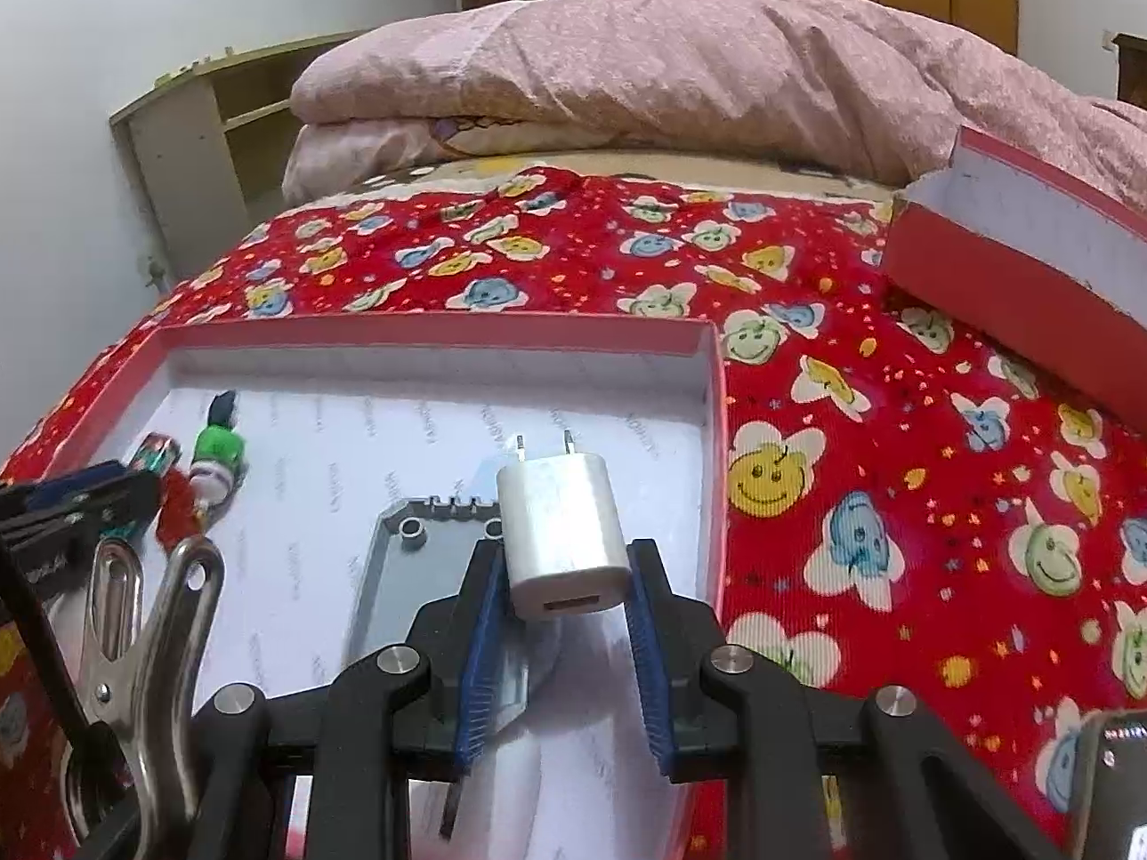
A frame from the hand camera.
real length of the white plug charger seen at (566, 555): 34 mm.
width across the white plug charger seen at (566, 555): 24 mm.
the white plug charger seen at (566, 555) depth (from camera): 104 mm.
